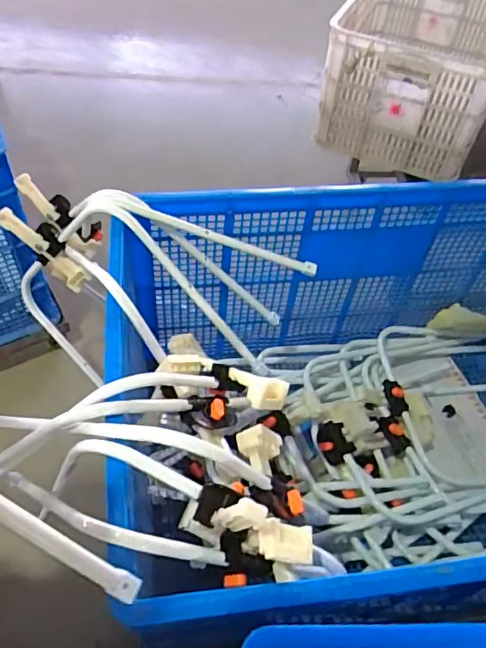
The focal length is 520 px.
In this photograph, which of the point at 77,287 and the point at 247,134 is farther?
the point at 247,134

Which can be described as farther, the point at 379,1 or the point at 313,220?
the point at 379,1

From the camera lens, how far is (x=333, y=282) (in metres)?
1.221

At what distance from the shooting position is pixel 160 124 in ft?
8.081

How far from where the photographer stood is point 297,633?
536 millimetres

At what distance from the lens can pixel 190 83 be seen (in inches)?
96.24

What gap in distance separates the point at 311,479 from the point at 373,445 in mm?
178

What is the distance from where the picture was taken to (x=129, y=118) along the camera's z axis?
8.162 feet

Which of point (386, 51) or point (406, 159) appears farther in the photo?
point (406, 159)

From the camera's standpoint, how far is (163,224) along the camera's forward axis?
0.946 meters

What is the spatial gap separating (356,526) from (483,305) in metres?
0.724

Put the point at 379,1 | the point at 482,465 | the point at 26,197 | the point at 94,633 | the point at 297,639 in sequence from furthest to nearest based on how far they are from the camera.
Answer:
the point at 379,1 > the point at 482,465 > the point at 94,633 > the point at 26,197 > the point at 297,639

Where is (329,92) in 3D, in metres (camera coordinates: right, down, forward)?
(0.239, -0.637, 1.403)

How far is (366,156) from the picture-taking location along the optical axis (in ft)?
4.886

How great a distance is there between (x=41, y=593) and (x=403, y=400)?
903mm

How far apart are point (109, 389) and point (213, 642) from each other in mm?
539

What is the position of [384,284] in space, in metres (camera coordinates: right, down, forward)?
(0.339, -0.095, 1.256)

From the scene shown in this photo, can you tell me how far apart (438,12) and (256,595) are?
175.4cm

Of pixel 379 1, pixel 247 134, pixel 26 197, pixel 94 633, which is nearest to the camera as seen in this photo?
pixel 26 197

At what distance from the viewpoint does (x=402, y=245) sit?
45.28 inches

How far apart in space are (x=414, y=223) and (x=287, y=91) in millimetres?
1771

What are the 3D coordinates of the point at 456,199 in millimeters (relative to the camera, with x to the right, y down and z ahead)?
(430, -251, 1046)

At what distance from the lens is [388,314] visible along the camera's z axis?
1.365 meters
